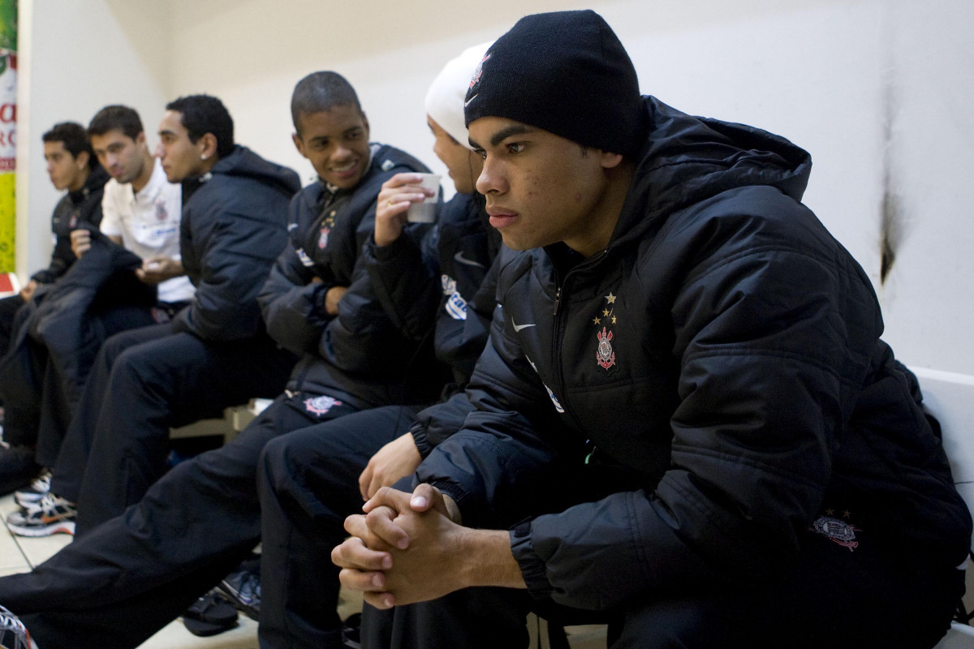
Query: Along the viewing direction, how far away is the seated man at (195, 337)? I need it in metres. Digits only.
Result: 2.83
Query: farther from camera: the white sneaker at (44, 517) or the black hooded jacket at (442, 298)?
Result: white sneaker
